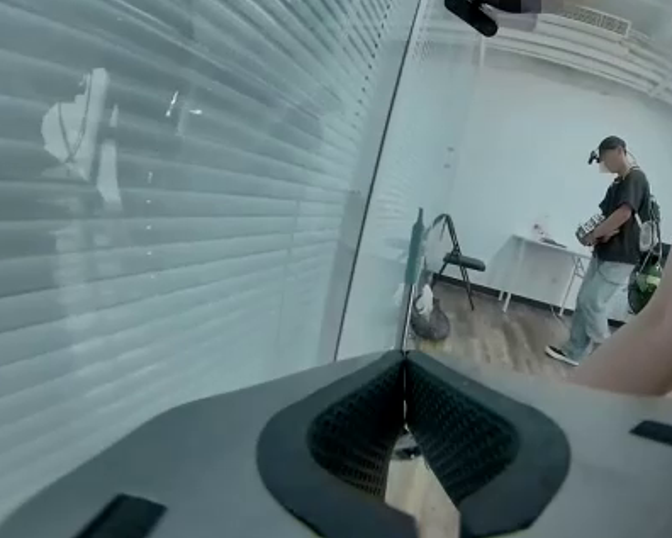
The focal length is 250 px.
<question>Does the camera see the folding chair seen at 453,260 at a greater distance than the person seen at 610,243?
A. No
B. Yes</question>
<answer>B.</answer>
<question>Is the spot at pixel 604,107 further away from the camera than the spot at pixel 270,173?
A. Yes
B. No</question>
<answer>A.</answer>
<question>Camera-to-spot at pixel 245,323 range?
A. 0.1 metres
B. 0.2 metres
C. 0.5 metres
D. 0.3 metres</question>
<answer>D.</answer>
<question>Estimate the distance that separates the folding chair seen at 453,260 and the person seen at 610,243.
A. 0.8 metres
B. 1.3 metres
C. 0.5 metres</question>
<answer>B.</answer>
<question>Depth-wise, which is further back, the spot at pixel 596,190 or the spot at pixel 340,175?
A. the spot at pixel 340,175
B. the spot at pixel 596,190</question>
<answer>B.</answer>
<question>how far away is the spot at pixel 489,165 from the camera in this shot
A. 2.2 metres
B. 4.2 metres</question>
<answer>A.</answer>
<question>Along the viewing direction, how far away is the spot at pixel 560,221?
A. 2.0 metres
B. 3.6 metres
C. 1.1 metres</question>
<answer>A.</answer>
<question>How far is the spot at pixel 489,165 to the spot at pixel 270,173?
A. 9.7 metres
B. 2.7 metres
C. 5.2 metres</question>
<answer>B.</answer>
